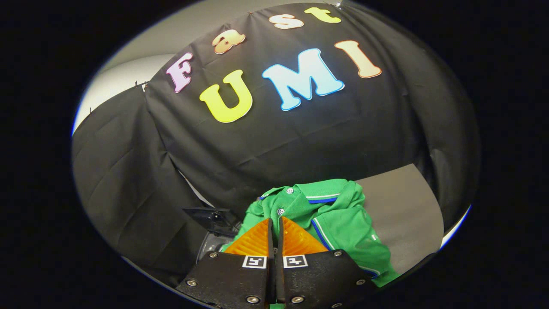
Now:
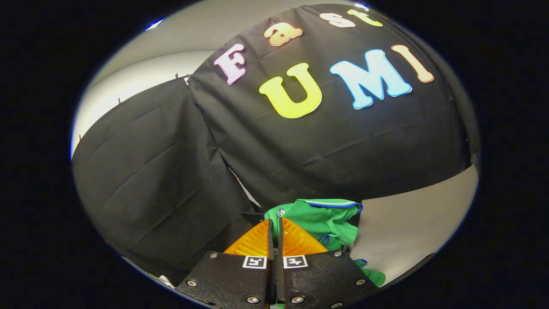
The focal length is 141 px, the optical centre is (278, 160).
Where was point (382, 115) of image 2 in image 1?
[310, 115]
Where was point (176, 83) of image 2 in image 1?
[135, 91]
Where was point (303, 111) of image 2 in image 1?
[235, 116]
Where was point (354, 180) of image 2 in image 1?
[289, 177]
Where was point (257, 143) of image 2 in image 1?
[198, 146]
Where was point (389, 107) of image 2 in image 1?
[318, 106]
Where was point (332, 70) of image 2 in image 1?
[264, 74]
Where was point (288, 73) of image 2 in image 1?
[224, 80]
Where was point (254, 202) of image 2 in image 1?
[204, 201]
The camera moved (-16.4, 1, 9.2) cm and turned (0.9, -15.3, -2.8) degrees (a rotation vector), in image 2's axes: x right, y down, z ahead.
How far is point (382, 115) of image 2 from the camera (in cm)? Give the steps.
Match in image 1: (310, 115)
Lens distortion: too large to triangulate
Depth by eye ≈ 54.3 cm
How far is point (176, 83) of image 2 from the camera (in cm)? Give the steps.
Match in image 1: (135, 91)
Lens distortion: too large to triangulate
Depth by eye ≈ 80.9 cm
